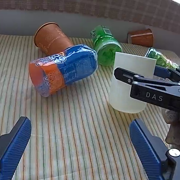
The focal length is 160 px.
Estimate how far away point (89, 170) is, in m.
0.195
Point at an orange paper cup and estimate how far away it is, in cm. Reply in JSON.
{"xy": [52, 39], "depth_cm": 32.4}
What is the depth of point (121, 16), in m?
0.483
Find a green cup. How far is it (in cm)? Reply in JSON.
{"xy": [105, 47], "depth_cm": 34.8}
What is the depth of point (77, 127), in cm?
24.5
